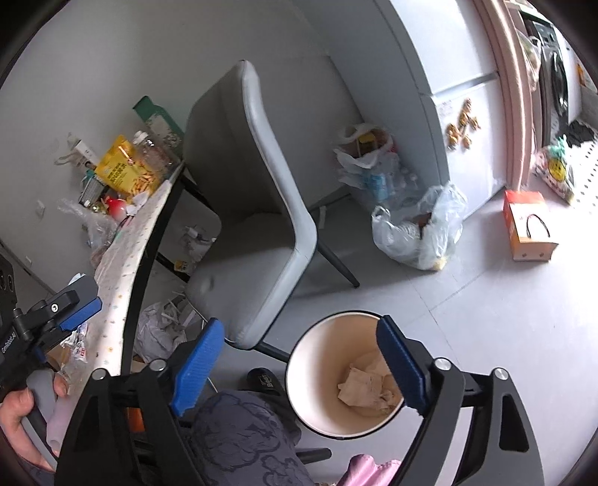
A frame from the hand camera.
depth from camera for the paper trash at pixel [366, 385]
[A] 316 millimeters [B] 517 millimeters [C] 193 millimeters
B
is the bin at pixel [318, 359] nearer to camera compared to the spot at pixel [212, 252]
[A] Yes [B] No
A
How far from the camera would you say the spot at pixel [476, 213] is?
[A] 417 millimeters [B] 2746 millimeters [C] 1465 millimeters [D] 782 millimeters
D
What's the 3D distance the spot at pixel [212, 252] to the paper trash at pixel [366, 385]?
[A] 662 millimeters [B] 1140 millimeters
A
